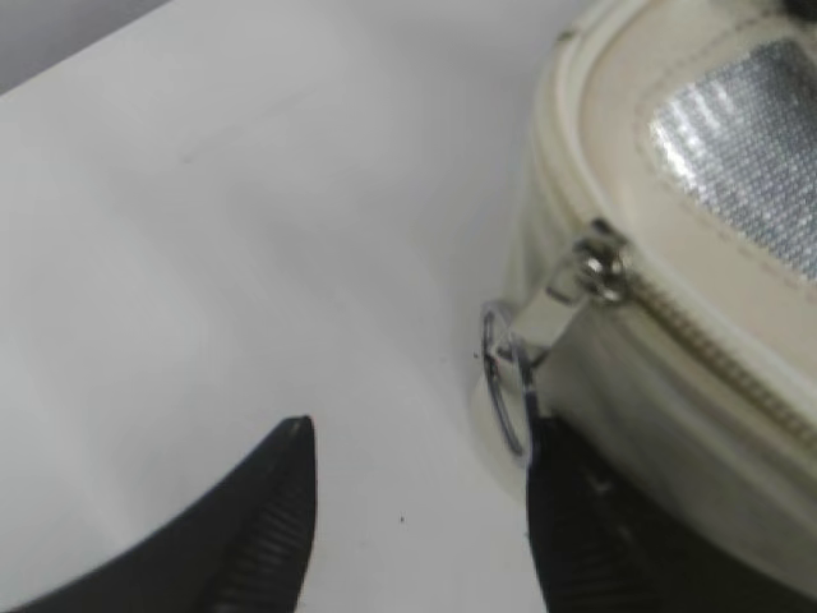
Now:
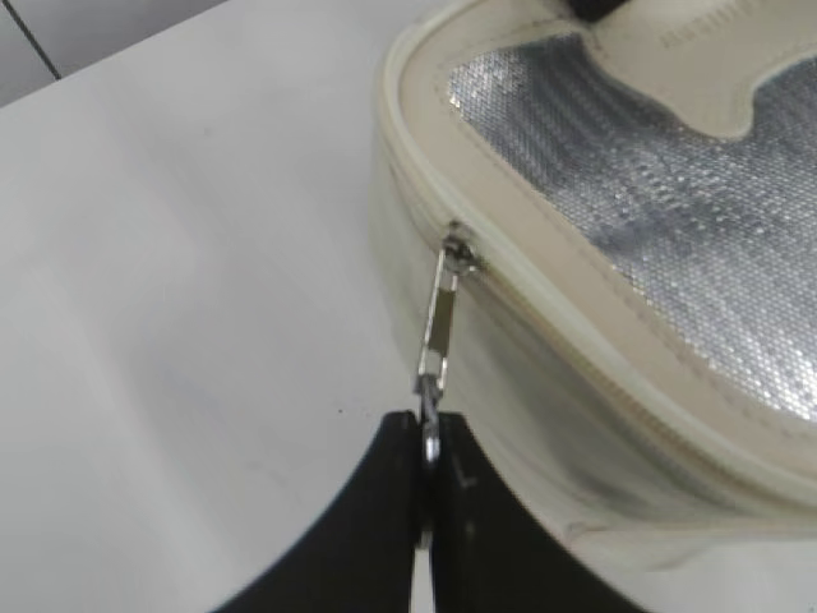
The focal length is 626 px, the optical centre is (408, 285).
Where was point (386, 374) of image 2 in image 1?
[456, 453]
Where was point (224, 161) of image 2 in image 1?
[213, 198]
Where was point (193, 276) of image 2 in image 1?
[197, 348]
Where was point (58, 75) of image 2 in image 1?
out of view
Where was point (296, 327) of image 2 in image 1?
[336, 403]
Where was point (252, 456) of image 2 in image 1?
hidden
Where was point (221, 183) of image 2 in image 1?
[214, 225]
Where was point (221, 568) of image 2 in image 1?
out of view
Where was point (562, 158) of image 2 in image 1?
out of view
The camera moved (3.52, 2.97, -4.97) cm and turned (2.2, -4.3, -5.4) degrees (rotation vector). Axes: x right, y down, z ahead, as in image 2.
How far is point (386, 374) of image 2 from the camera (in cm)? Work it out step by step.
Match in image 1: (456, 453)
Lens distortion: small
Without the rotation = (456, 453) rotated by (-2.2, 4.3, 5.4) degrees = (487, 487)
Shift in y = 487 − 374 = 113 px
Pixels from centre = 487 − 285 = 202 px
Depth = (focal length × move down − pixels from centre × move ahead) ÷ shift = (626 × 2.97 − 202 × (-4.97)) ÷ 113 = (1859.22 − (-1003.94)) ÷ 113 = 2863.16 ÷ 113 = 25.3 cm
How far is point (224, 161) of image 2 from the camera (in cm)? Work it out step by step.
Match in image 1: (213, 198)
Lens distortion: small
Without the rotation = (213, 198) rotated by (-2.2, 4.3, 5.4) degrees = (272, 209)
Shift in x = 272 − 224 = 48 px
Pixels from centre = 272 − 408 = -136 px
Depth = (focal length × move right − pixels from centre × move ahead) ÷ shift = (626 × 3.52 − (-136) × (-4.97)) ÷ 48 = (2203.52 − 675.92) ÷ 48 = 1527.6 ÷ 48 = 31.8 cm
